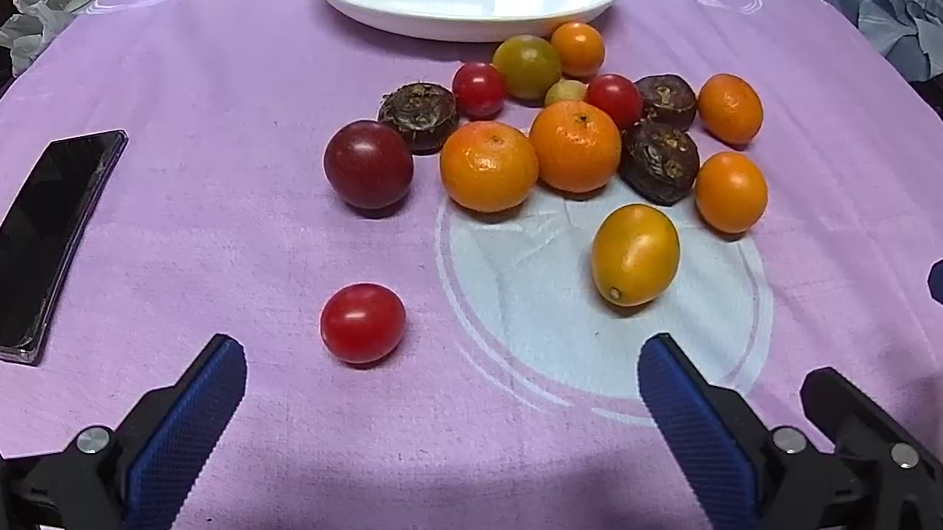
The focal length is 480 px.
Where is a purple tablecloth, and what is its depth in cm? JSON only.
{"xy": [262, 68], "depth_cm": 29.7}
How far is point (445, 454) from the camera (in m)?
0.145
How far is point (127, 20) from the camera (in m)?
0.357
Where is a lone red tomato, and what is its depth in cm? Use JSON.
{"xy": [363, 323], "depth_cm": 15.6}
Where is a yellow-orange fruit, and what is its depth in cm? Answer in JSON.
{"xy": [635, 254], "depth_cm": 16.5}
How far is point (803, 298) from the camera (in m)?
0.179
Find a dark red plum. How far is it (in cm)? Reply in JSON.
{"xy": [369, 165], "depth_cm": 19.8}
